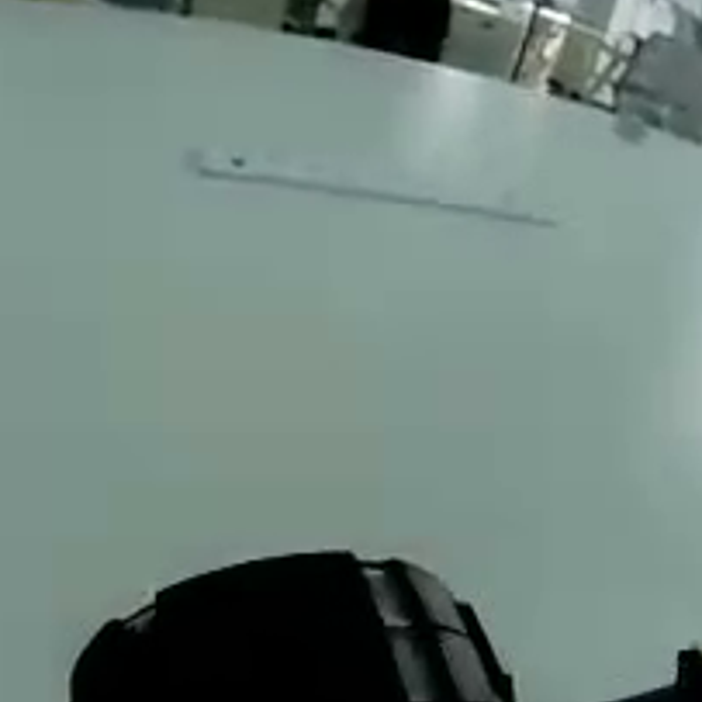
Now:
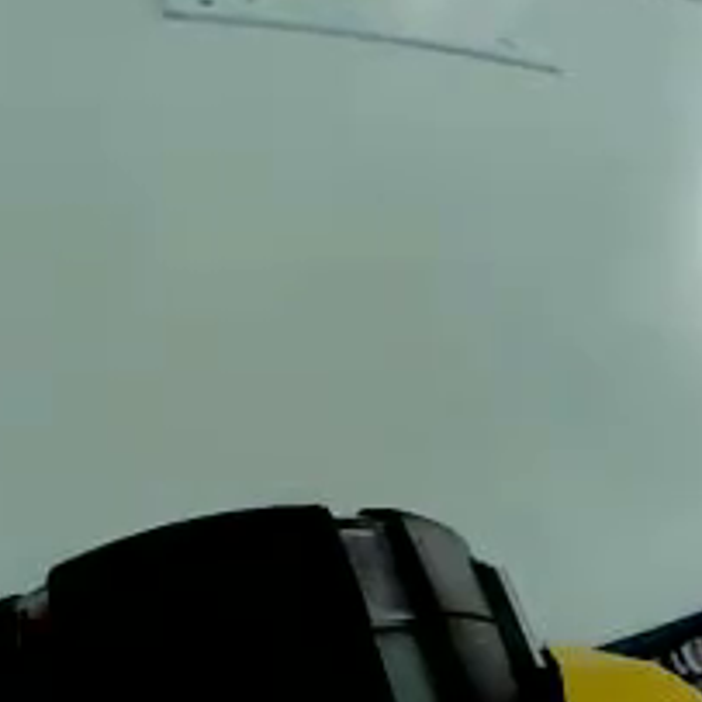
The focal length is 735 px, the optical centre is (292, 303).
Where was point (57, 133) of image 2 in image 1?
[106, 276]
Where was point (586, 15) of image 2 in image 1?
[590, 168]
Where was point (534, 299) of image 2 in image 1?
[536, 432]
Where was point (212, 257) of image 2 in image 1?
[249, 393]
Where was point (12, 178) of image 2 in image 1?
[68, 314]
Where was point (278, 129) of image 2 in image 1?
[305, 280]
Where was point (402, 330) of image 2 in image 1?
[418, 459]
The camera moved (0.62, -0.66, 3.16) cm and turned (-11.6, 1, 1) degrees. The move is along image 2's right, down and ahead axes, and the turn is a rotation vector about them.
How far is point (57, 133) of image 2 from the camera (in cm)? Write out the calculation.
Same point in image 1: (106, 276)
Lens distortion: too large to triangulate
Depth ≈ 29.2 cm
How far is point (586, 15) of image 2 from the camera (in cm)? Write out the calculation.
Same point in image 1: (590, 168)
Lens distortion: too large to triangulate
Depth ≈ 69.5 cm
